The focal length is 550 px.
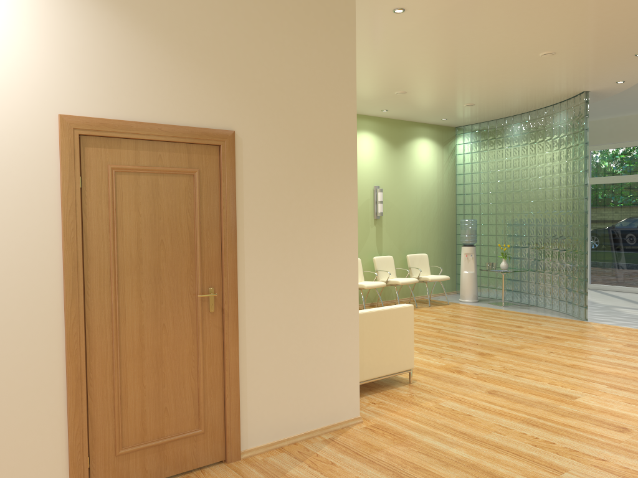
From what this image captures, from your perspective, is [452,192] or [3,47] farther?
[452,192]

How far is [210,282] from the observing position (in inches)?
136

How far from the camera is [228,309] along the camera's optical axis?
3.50 metres

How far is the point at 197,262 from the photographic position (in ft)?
11.1

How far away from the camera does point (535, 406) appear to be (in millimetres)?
4519

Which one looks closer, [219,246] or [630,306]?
[219,246]

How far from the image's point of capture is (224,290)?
11.4 ft

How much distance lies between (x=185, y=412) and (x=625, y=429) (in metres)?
3.11

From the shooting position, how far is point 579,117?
322 inches

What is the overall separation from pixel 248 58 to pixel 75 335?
198 cm

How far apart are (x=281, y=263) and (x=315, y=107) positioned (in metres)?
1.13

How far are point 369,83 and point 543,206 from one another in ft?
12.9

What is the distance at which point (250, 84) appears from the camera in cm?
358

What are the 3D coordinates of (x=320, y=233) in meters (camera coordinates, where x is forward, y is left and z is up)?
(3.95, -0.01, 0.04)

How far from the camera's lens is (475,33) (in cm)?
542

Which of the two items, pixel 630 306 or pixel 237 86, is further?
pixel 630 306

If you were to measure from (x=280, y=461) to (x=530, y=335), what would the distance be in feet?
15.6

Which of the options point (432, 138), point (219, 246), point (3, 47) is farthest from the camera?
point (432, 138)

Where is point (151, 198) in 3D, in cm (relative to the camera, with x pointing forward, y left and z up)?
(321, 97, 23)

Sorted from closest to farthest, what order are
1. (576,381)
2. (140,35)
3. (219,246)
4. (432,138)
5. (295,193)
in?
(140,35) < (219,246) < (295,193) < (576,381) < (432,138)

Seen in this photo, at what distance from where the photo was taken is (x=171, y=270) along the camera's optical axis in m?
3.30

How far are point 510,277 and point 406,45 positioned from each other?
223 inches

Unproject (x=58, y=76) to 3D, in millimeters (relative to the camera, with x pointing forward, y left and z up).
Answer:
(2891, 1365, 853)
